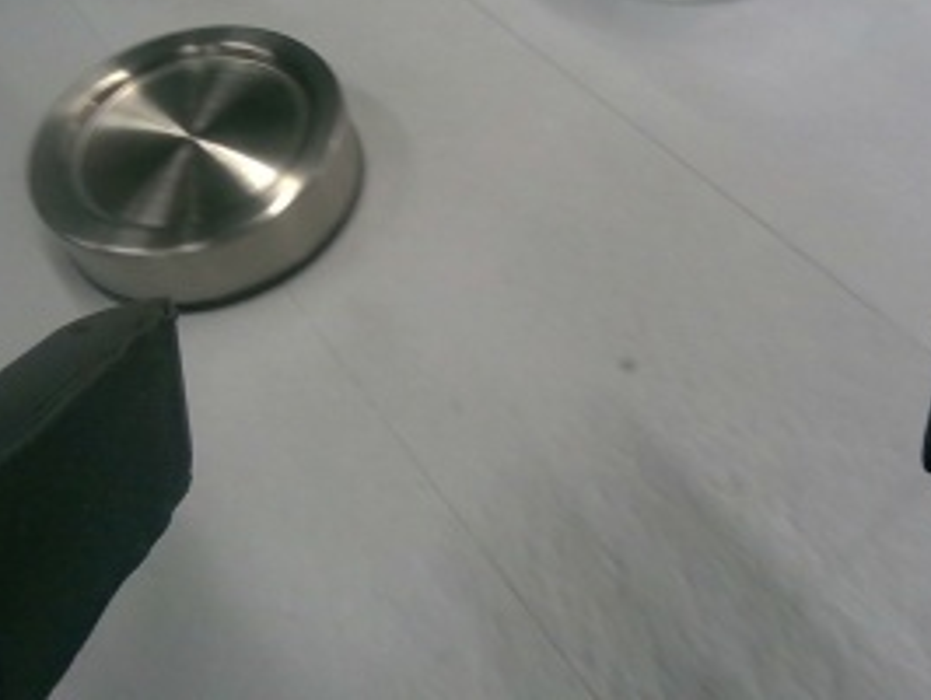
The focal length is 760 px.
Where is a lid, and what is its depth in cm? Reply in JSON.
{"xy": [197, 155], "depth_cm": 16.7}
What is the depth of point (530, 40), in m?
0.211
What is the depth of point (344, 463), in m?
0.146
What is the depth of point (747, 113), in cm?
19.1
